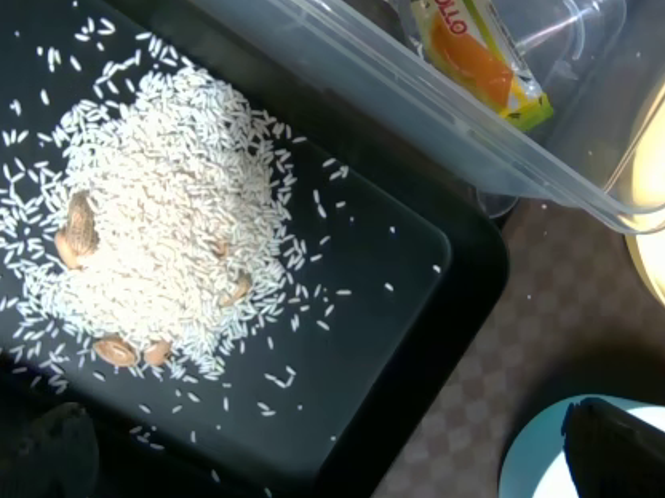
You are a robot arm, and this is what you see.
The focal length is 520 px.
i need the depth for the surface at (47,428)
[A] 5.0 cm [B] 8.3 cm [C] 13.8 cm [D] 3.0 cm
[B] 8.3 cm

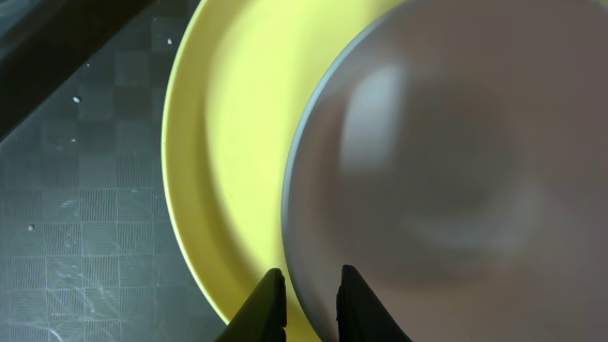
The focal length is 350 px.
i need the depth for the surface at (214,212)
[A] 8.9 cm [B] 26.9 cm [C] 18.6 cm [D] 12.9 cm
[D] 12.9 cm

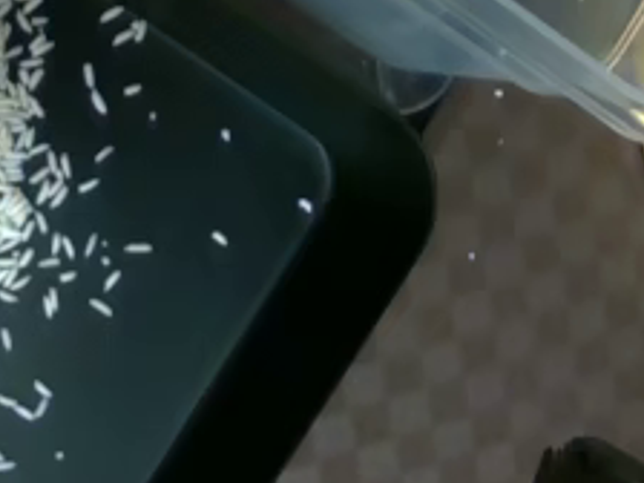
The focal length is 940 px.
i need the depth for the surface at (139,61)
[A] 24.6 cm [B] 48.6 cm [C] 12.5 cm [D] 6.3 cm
[A] 24.6 cm

